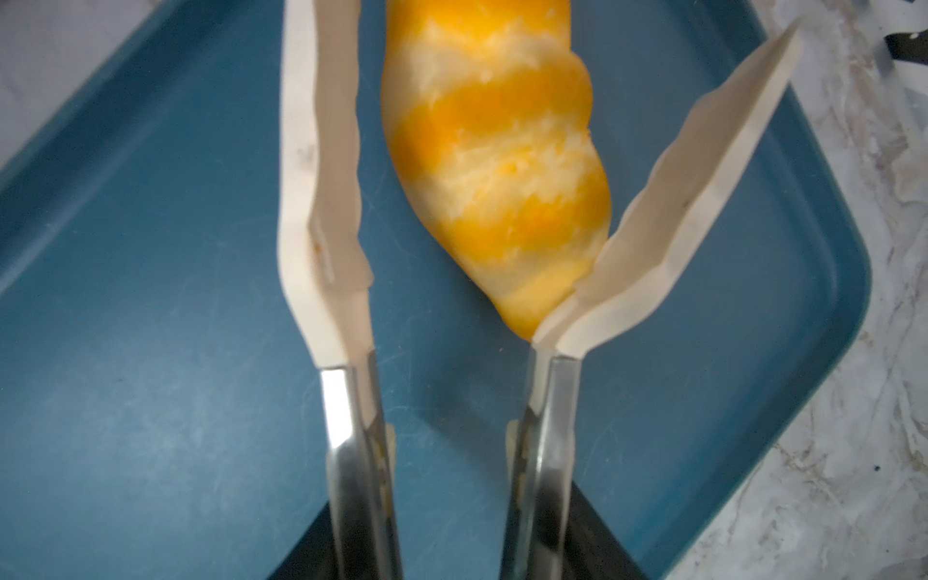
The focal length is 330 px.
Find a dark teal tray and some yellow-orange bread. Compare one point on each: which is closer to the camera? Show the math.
Dark teal tray: pixel (162, 436), depth ≈ 10.5 cm
Yellow-orange bread: pixel (485, 91), depth ≈ 7.6 cm
Comparison: 7.6 < 10.5
Closer to the camera: yellow-orange bread
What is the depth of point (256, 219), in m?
0.10
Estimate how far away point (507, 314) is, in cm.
9.9
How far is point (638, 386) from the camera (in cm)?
14.4
